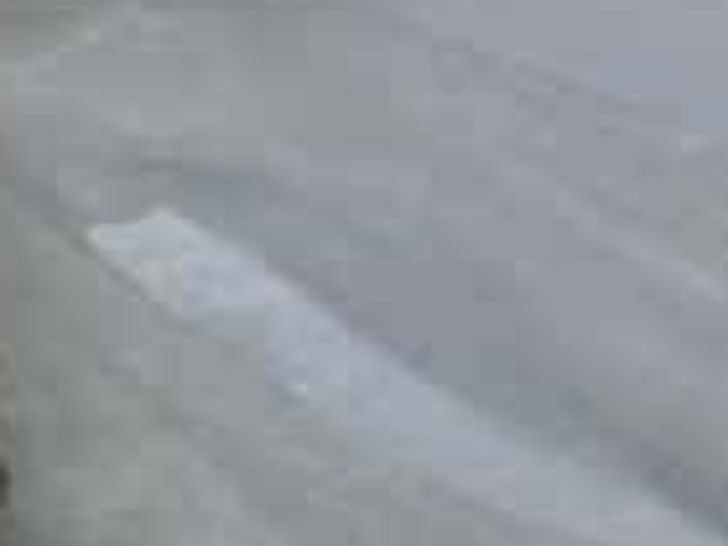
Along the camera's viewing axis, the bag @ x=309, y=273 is 28 centimeters out.
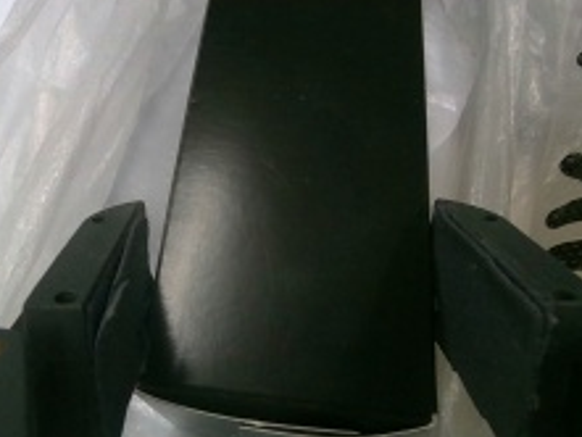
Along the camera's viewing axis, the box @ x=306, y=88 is 10 centimeters out.
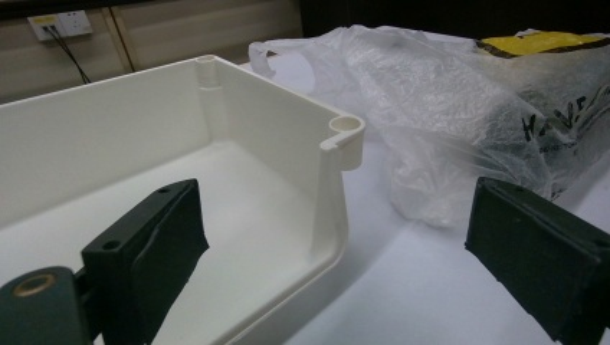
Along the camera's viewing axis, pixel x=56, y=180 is 24 centimeters out.
